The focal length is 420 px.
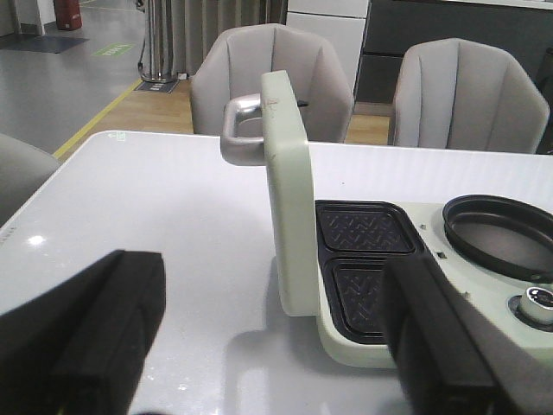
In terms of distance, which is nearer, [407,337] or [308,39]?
[407,337]

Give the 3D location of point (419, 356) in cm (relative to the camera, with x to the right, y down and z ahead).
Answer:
(2.8, 3.3, 8.3)

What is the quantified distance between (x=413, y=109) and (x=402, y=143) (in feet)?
0.365

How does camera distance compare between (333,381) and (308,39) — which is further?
(308,39)

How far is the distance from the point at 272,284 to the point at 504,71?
3.846ft

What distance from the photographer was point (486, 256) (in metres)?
0.476

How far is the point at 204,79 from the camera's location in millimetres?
1238

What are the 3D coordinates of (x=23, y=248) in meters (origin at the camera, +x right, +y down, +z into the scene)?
(-0.329, 0.078, 0.555)

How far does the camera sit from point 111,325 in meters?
0.081

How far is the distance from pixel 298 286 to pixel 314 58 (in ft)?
3.525

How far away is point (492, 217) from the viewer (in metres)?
0.590

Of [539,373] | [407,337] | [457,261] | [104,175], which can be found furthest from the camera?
[104,175]

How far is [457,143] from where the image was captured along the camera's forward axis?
1.400 meters

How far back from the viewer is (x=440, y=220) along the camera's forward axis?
564 millimetres

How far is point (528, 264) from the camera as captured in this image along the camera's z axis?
0.500m

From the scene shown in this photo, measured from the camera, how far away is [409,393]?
0.286ft

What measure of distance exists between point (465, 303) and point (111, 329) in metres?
0.072

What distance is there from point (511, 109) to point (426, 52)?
0.313m

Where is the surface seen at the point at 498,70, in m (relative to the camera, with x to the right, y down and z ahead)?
(0.685, -0.365, 1.326)

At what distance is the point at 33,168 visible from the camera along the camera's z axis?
0.719 meters

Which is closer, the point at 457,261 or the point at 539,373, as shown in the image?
the point at 539,373

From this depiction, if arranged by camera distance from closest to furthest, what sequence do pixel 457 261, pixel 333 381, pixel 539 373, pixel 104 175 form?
1. pixel 539 373
2. pixel 333 381
3. pixel 457 261
4. pixel 104 175

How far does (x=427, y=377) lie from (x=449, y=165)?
0.870m
